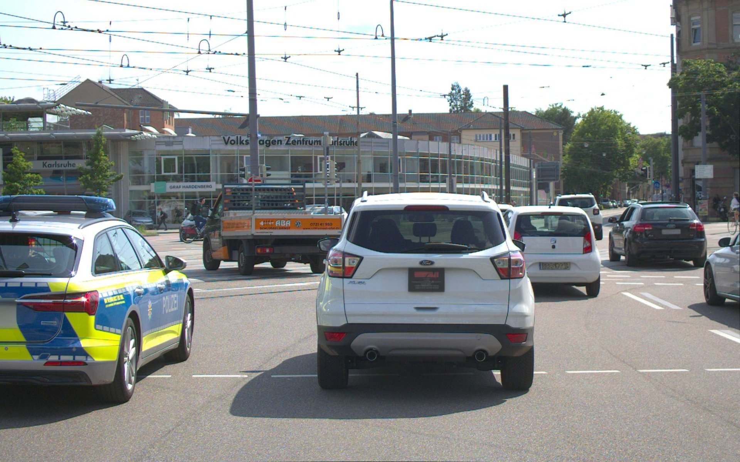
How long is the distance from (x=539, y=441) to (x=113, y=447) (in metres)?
2.78

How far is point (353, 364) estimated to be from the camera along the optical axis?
1019 cm

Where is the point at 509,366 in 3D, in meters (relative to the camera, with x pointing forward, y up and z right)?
(10.95, -1.16, 1.18)

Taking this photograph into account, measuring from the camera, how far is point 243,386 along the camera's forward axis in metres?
11.5

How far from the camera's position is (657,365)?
1315 cm

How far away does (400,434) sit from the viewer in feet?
29.9

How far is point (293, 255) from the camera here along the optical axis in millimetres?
27206

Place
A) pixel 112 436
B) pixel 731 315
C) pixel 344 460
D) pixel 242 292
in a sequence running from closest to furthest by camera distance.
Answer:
pixel 344 460 → pixel 112 436 → pixel 731 315 → pixel 242 292

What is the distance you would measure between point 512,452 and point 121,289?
3342 millimetres

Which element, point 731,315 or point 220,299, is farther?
point 220,299

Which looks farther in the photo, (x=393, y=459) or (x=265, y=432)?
(x=265, y=432)

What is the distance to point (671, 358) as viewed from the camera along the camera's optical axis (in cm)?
1382

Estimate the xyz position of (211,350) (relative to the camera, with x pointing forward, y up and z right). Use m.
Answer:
(14.22, -1.33, -1.68)

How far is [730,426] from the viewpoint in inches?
376

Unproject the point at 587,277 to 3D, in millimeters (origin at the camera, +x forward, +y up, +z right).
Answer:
(20999, -813, 3502)

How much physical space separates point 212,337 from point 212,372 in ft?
10.9

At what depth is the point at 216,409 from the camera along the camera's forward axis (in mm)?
10203

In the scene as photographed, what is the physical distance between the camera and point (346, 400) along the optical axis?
10620mm

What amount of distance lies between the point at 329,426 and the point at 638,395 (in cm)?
296

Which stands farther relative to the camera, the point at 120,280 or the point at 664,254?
the point at 664,254

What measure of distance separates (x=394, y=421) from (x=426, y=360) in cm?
68

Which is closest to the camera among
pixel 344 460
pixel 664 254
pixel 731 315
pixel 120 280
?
pixel 344 460

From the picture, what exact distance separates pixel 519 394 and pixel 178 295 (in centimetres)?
330
